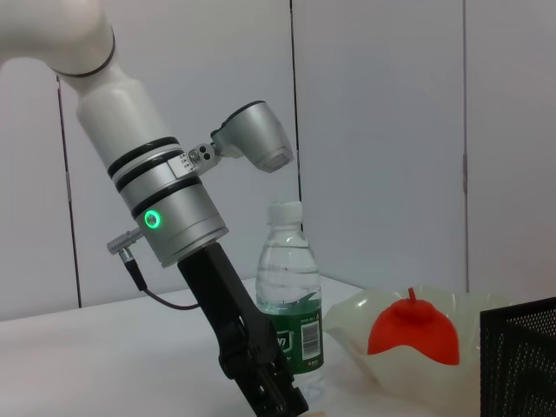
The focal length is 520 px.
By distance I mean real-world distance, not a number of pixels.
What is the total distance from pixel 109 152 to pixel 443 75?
44.4 cm

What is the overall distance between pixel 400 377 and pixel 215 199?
54.4 cm

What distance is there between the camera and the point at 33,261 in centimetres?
78.8

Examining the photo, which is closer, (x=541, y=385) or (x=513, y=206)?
(x=541, y=385)

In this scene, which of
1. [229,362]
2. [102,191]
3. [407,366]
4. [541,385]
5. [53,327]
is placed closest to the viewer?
[541,385]

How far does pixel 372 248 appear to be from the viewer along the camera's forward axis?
0.813 metres

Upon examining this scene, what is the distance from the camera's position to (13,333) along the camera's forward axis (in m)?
0.703

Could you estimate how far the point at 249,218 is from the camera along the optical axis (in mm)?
949

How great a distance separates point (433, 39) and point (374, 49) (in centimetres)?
11.6

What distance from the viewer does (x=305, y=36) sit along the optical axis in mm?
927

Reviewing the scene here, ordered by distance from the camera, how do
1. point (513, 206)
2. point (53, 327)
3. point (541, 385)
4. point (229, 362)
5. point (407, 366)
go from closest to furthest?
point (541, 385) → point (229, 362) → point (407, 366) → point (513, 206) → point (53, 327)

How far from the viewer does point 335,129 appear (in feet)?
2.858

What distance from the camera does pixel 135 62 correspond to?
2.756 ft

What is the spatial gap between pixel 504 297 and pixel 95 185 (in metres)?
0.600

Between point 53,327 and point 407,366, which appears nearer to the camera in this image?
point 407,366

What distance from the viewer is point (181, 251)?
1.180 ft

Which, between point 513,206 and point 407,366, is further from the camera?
point 513,206

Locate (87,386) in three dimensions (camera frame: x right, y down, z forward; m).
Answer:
(-0.194, 0.175, 0.525)

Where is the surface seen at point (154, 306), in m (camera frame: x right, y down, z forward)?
(-0.197, 0.147, 0.801)

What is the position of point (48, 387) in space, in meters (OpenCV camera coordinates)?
(-0.234, 0.176, 0.527)

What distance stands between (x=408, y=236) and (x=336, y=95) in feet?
0.885

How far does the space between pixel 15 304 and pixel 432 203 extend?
61.2 centimetres

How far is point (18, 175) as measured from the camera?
772 mm
